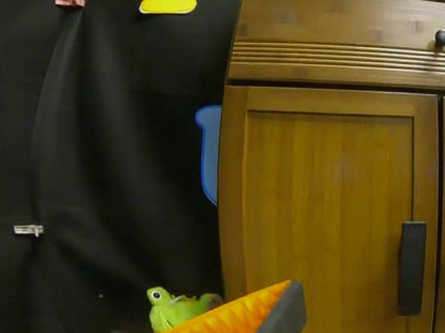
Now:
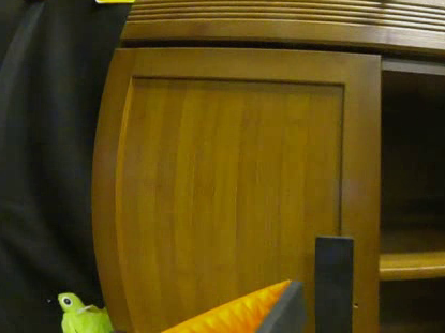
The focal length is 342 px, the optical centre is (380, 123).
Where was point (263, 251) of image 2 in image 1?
[359, 235]
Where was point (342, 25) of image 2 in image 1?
[409, 71]
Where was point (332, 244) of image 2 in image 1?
[412, 227]
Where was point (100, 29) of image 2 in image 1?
[149, 38]
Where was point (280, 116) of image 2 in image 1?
[370, 141]
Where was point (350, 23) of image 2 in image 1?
[414, 69]
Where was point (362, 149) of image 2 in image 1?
[427, 163]
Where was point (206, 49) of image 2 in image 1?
[308, 90]
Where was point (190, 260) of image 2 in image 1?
[304, 246]
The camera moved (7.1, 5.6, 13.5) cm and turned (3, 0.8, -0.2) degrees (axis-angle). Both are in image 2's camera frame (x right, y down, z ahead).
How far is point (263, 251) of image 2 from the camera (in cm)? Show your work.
Same point in image 1: (359, 235)
Lens distortion: too large to triangulate
Estimated depth ≈ 27.1 cm
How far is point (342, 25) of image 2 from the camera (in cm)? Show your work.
Same point in image 1: (409, 71)
Lens distortion: too large to triangulate
Estimated depth ≈ 32.7 cm
